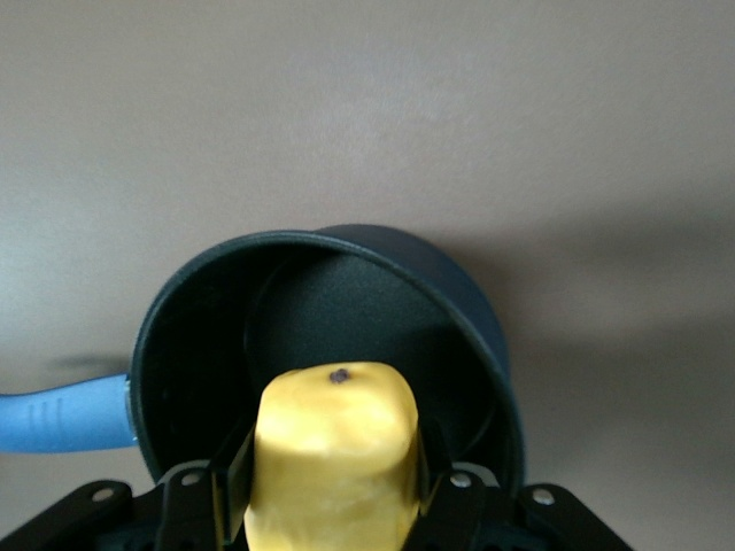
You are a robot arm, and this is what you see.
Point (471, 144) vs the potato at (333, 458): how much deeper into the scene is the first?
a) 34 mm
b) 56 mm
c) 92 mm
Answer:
c)
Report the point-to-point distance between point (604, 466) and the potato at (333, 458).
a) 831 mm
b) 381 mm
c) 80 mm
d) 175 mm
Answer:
d)
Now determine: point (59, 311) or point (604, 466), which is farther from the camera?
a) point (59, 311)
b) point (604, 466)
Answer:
a)
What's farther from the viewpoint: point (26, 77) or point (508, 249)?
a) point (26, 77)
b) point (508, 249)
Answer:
a)
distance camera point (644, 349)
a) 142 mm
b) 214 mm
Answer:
b)
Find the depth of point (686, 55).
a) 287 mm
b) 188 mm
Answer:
b)
